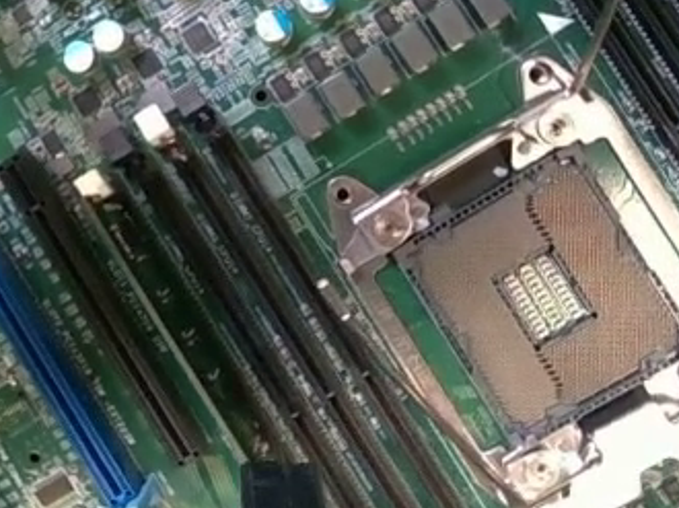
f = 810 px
Based on this photo, what's the distance between pixel (229,437) and the open CPU socket at pixel (546,297)? In centimeters, please. Round it.
Answer:
Around 9 cm.
What is the distance between the camera and pixel (620,395)? In centimeters, please. Round it.
Answer:
Around 22 cm.
How far is the open CPU socket at pixel (546,297) from where the picture was taken? In centimeters, please. Round it.
Answer:
Around 21 cm.
What's the depth to pixel (640,75)? In centimeters, please. Round it.
Answer:
Around 21 cm.
